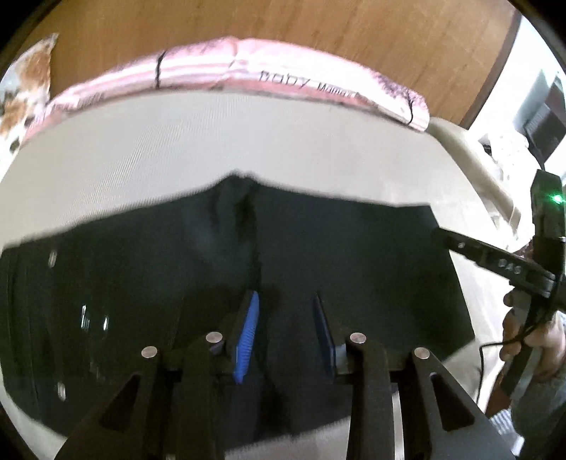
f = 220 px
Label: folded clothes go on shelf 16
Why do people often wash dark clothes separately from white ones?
Dye from dark clothes can run and stain the white ones.
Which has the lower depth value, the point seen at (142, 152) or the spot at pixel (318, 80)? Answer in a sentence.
Of the two, the point seen at (142, 152) and the spot at pixel (318, 80), the one nearest the camera is the point seen at (142, 152).
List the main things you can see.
dark garment, pale surface, pink and white printed plastic, black gripper, a hand
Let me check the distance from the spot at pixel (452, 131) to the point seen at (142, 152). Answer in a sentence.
As the crow flies, the spot at pixel (452, 131) to the point seen at (142, 152) is 86.0cm.
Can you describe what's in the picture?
Your black gripper with blue-tipped fingers is over a dark piece of clothing laid out on a pale surface, with a pink and white printed plastic item behind it and a hand holding another black device at the right.
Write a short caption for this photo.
A dark garment lies spread on a pale surface in front of a gripper.
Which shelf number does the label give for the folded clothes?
Shelf 16
